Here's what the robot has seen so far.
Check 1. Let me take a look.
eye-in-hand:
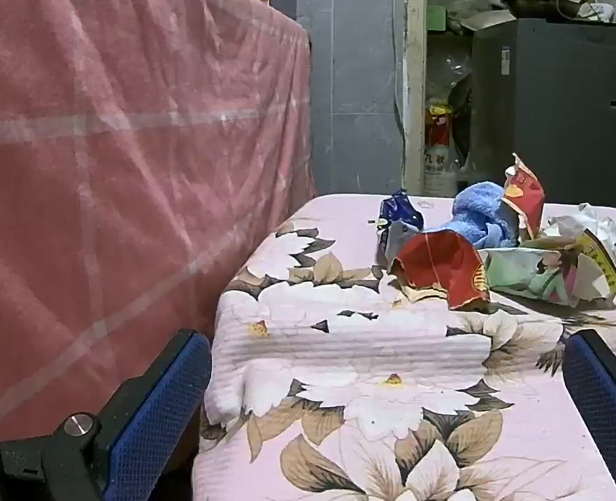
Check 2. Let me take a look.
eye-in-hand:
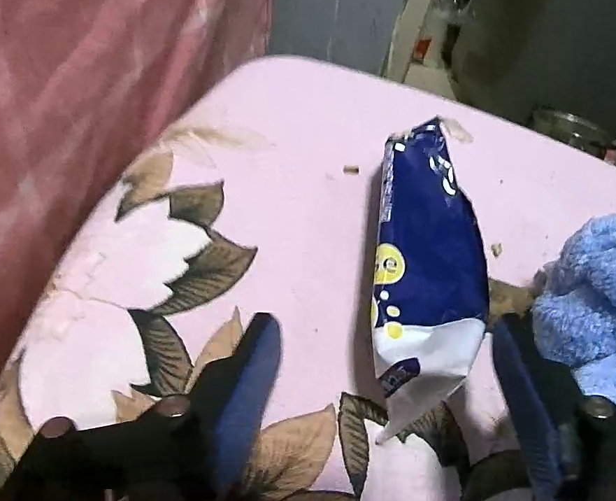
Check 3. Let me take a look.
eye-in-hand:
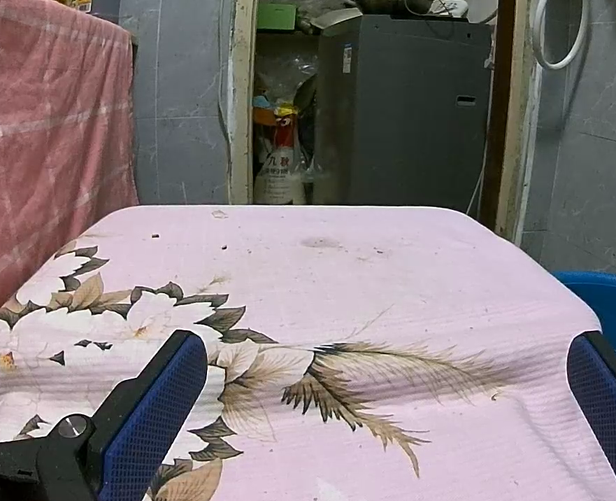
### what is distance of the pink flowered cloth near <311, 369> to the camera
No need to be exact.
Around 225 mm

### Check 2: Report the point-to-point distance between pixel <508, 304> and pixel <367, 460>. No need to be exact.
Around 93 mm

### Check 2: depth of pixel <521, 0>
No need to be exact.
Around 907 mm

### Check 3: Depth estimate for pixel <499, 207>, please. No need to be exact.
Around 1094 mm

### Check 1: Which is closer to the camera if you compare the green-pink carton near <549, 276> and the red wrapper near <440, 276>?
The green-pink carton

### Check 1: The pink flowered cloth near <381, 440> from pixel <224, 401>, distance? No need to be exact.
Around 89 mm

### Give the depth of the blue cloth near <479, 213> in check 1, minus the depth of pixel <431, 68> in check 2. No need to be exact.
-1138 mm

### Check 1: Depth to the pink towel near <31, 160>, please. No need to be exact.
Around 155 mm

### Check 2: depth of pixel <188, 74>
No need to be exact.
Around 288 mm

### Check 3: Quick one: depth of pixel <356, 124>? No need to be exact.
Around 1278 mm

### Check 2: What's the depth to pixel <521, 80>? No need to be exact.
Around 972 mm

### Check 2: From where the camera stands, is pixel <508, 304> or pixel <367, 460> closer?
Pixel <367, 460>

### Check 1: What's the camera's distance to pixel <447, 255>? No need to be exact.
Around 291 mm

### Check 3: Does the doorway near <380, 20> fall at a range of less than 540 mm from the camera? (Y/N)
N

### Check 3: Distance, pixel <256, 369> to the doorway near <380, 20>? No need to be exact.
Around 1239 mm

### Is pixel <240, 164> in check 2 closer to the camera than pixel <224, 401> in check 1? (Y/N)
Y

